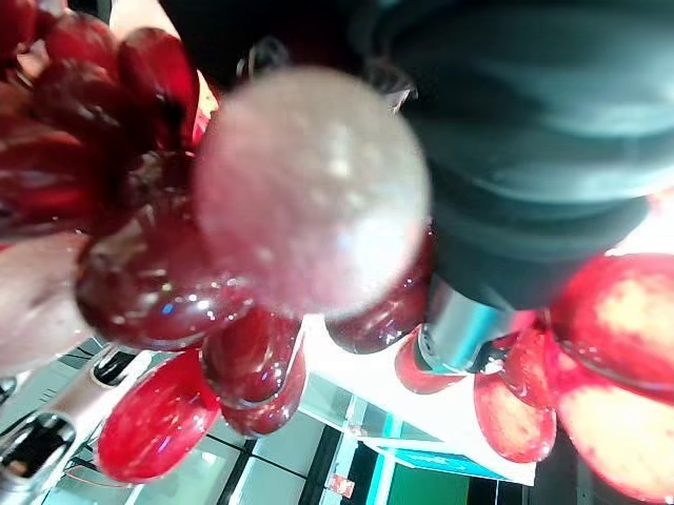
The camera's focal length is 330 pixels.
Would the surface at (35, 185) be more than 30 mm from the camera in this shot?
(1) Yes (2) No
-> (1)
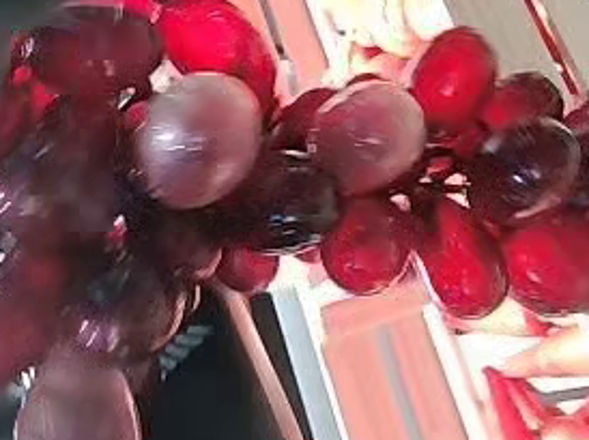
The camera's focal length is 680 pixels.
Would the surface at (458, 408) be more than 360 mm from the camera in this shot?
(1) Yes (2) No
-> (1)
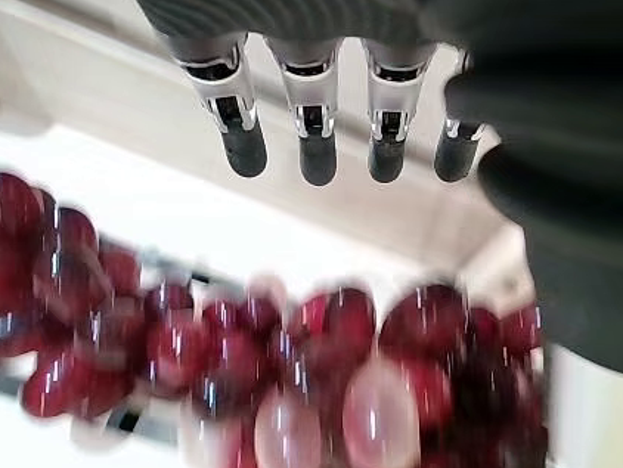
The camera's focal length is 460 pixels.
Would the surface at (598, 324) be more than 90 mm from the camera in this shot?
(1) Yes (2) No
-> (2)
